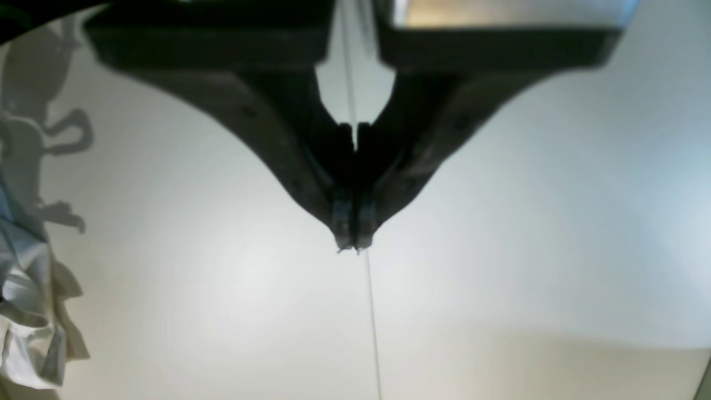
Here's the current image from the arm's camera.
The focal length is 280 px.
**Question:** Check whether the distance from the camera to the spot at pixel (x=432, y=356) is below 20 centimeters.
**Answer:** no

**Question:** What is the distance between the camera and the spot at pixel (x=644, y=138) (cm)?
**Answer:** 25.2 centimeters

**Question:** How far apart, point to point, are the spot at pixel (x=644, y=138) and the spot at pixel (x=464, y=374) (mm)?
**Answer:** 285 millimeters

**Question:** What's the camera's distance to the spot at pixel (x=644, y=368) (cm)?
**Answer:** 29.5 centimeters

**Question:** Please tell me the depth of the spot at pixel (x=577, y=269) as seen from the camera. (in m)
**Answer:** 0.284 meters

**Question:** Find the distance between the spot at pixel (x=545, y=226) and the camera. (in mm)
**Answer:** 278 millimeters

